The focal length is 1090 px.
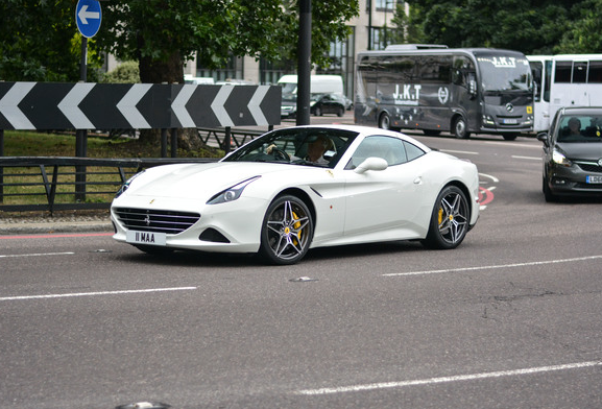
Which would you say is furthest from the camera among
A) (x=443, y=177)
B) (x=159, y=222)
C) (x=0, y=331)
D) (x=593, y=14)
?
(x=593, y=14)

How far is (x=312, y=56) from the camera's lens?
94.3ft

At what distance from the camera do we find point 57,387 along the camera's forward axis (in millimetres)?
5648

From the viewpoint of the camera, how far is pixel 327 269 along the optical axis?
34.2 ft

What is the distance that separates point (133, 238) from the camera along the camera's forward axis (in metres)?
10.3

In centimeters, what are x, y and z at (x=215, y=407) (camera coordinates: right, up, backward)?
(-42, -100, -536)

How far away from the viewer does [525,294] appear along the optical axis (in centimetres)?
921

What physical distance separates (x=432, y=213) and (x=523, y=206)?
720cm

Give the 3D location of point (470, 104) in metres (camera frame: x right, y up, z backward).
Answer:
(6.50, 3.83, -41.84)

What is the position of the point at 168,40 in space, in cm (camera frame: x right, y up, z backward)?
(-286, 355, -2353)

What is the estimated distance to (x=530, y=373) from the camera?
632 cm

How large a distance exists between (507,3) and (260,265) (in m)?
49.6

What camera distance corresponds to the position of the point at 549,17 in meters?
56.9

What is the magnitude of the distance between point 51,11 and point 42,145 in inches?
150

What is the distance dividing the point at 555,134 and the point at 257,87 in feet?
19.0

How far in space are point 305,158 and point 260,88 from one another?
6.90m

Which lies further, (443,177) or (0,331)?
(443,177)

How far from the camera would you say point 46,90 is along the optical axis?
15.4 metres

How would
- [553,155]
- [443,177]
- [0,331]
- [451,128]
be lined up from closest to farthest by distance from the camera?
[0,331], [443,177], [553,155], [451,128]

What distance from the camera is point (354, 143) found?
11.4 m

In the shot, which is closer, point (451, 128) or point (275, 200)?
point (275, 200)

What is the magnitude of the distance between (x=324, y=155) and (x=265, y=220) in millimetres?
1416

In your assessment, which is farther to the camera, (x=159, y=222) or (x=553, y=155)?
(x=553, y=155)
